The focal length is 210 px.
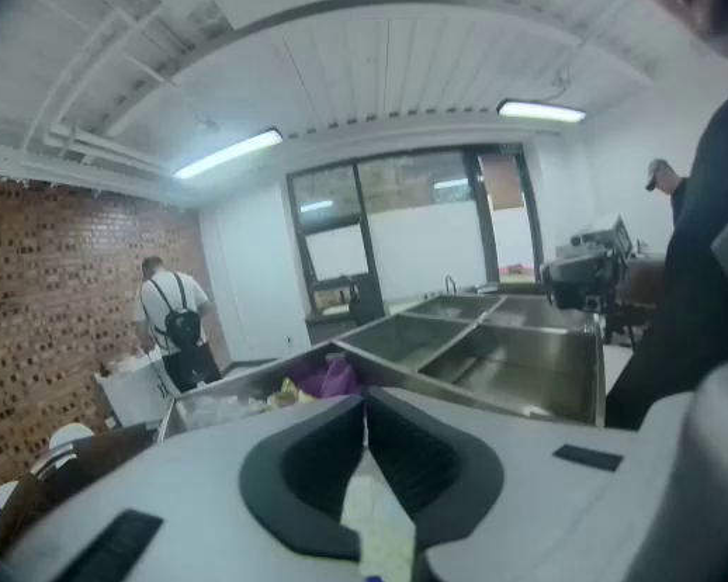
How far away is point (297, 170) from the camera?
2.57 metres

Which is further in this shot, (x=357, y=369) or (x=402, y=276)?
(x=402, y=276)

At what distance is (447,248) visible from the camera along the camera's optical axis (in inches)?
108.17

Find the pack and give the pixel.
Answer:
(382,550)

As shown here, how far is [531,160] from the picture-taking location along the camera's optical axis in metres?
2.33

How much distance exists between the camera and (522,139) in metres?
2.29

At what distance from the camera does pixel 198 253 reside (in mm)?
2400

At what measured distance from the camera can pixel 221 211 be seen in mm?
2414

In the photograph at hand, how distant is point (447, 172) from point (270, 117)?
2.26m

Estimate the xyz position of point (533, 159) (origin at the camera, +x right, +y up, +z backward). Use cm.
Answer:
(245.8, 190.4, -229.9)

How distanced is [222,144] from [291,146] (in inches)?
30.84

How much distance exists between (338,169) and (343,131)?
1.752 ft

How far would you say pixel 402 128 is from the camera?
82.13 inches

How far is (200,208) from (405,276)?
9.879 ft

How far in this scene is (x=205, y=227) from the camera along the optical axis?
2446mm

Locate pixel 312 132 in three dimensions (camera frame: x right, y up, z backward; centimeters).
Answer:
(-59.9, 185.2, -210.7)

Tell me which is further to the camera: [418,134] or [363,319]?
[418,134]
